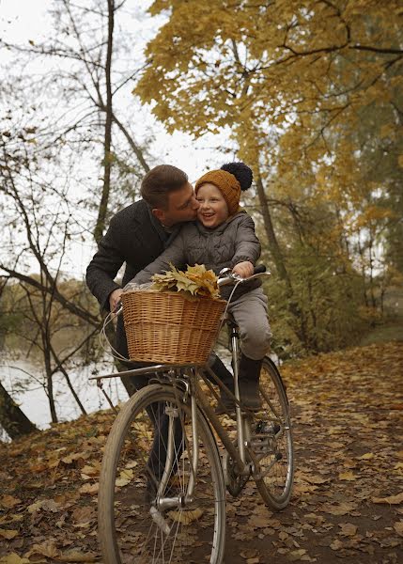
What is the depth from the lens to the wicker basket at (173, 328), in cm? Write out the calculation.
Opposite edges: (122, 311), (224, 311)
True size across the view ≈ 36.3 cm
Size in the image = 224 - 122 = 102 px
Focal length ≈ 550 px
Distance from the camera = focal length · true size / size in the image = 550 · 36.3 / 102 = 195.7 cm
